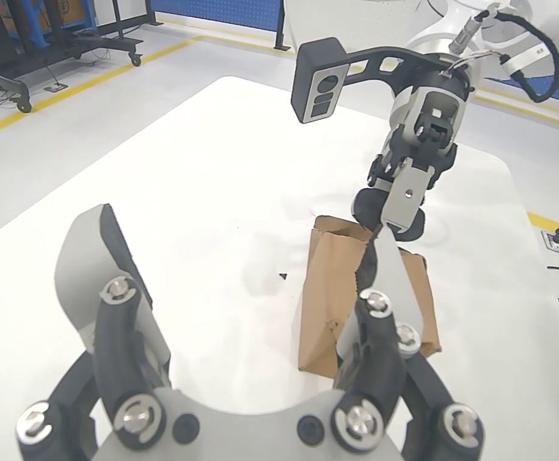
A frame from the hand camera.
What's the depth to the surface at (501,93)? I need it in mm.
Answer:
2715 mm
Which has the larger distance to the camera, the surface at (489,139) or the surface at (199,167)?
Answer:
the surface at (489,139)
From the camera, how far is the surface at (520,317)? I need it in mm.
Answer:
324 mm
